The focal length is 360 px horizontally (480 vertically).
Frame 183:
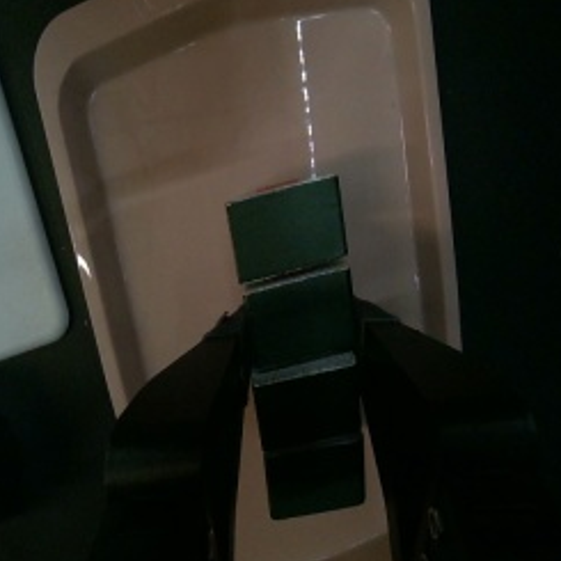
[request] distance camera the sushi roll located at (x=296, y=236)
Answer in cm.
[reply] 11.2
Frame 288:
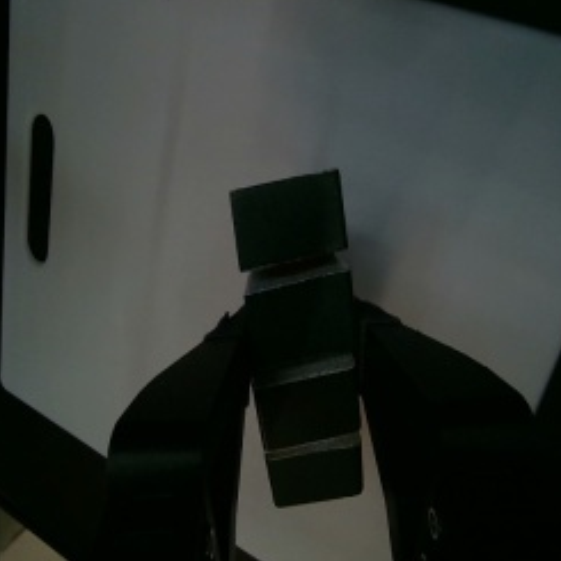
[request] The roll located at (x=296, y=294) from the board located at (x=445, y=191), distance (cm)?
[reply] 10.5
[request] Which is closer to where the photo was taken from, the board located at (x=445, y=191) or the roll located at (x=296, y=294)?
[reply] roll
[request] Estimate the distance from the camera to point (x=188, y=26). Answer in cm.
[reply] 20.8
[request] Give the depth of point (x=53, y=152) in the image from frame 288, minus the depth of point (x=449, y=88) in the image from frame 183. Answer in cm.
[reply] 10.2
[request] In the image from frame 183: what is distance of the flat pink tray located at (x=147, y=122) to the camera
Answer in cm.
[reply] 14.7
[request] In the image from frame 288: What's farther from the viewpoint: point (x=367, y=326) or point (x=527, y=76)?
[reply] point (x=527, y=76)
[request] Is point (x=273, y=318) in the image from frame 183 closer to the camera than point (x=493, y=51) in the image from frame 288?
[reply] yes
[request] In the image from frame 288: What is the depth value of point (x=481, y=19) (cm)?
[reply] 16.1
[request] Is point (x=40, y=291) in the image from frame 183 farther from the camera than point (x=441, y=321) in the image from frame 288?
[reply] no
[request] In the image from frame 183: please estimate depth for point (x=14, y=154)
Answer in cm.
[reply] 14.5
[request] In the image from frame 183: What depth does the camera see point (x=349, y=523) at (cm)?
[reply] 18.5
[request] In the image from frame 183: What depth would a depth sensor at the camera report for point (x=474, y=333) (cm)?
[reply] 17.3
